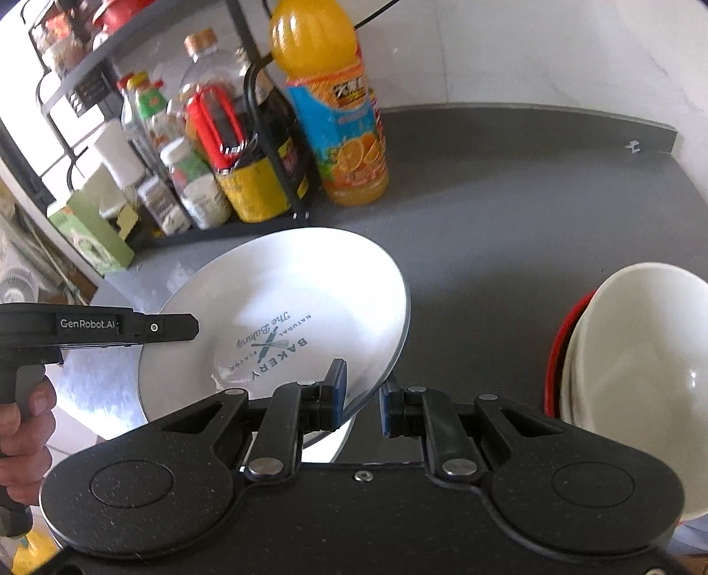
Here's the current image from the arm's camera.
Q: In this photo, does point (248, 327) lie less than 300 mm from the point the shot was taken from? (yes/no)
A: Yes.
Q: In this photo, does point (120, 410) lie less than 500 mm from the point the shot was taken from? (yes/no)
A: Yes.
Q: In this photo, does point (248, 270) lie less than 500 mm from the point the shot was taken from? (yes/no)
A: Yes.
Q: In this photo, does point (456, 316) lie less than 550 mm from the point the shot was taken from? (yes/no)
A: Yes.
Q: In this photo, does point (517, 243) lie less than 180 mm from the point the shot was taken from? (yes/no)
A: No.
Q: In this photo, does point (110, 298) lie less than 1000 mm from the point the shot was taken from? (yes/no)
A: Yes.
